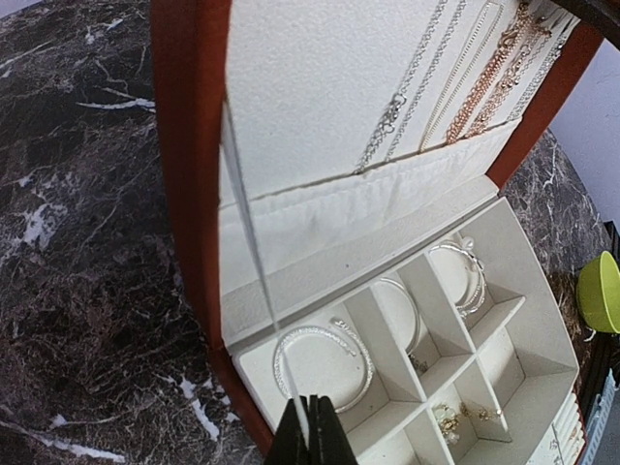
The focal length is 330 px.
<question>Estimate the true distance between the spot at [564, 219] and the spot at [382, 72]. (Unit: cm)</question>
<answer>About 47.3 centimetres apart.</answer>
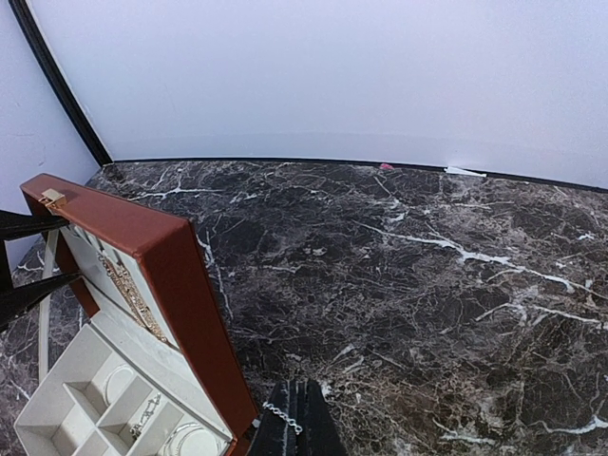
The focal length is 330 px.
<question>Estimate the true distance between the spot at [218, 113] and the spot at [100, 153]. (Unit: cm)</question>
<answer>About 44.5 centimetres apart.</answer>
